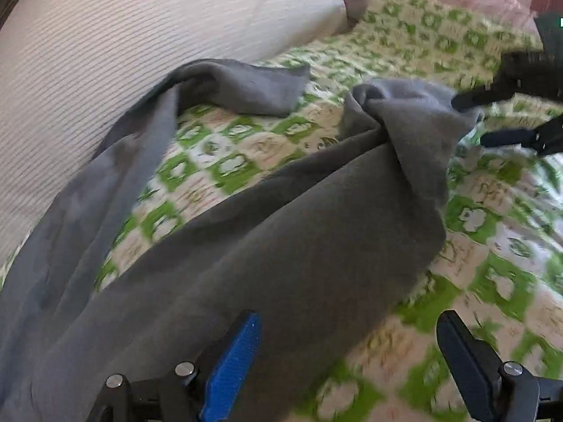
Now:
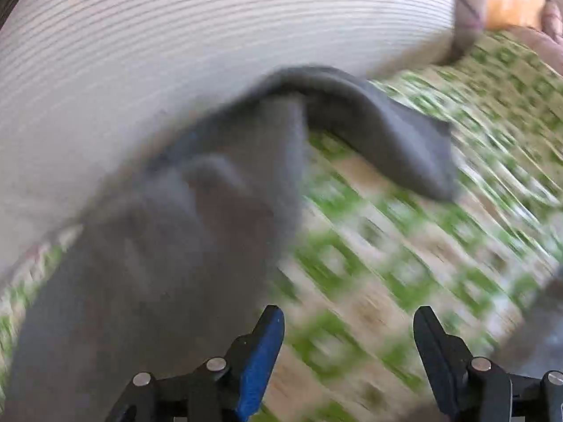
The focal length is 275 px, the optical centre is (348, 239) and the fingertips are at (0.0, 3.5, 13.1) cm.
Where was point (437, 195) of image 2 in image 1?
[279, 113]
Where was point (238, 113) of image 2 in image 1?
[144, 107]
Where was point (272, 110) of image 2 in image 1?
[162, 98]
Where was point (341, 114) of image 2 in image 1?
[209, 87]
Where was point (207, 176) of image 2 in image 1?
[118, 147]
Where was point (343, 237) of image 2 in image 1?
[189, 155]
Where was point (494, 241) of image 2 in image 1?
[326, 129]
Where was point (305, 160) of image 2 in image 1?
[178, 120]
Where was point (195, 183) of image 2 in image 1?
[112, 153]
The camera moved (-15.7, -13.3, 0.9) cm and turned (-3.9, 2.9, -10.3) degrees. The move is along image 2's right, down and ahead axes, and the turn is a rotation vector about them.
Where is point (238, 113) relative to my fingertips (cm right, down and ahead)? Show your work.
In image 1: (144, 107)
Lens distortion: too large to triangulate
Depth by eye ≈ 24.5 cm
Right of the camera ≈ -11.4 cm
Down from the camera ≈ -13.0 cm
From the fingertips = (right, down, depth) − fingertips = (-11.4, -13.0, 24.5) − (0.0, 3.5, 13.1) = (-11.4, -16.5, 11.4) cm
Between the fingers? no
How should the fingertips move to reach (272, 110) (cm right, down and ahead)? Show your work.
In image 1: (162, 98)
Lens distortion: too large to triangulate
Depth by eye ≈ 23.9 cm
Right of the camera ≈ -7.4 cm
Down from the camera ≈ -12.5 cm
From the fingertips = (right, down, depth) − fingertips = (-7.4, -12.5, 23.9) − (0.0, 3.5, 13.1) = (-7.4, -16.0, 10.8) cm
Between the fingers? no
